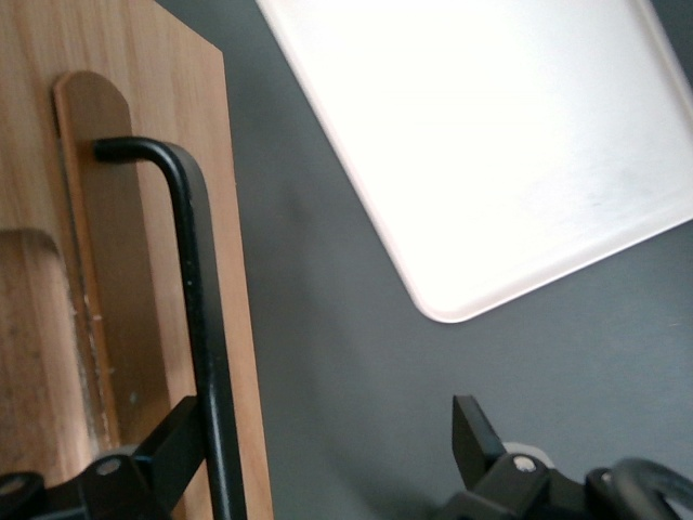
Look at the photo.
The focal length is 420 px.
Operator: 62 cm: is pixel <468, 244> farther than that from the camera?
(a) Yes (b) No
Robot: (b)
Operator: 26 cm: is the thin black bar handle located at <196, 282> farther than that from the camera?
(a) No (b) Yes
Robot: (a)
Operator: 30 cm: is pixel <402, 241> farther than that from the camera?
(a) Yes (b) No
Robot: (a)
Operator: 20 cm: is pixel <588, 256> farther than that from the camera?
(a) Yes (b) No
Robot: (a)
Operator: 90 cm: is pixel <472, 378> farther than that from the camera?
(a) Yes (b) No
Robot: (b)
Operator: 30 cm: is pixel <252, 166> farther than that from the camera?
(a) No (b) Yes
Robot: (b)
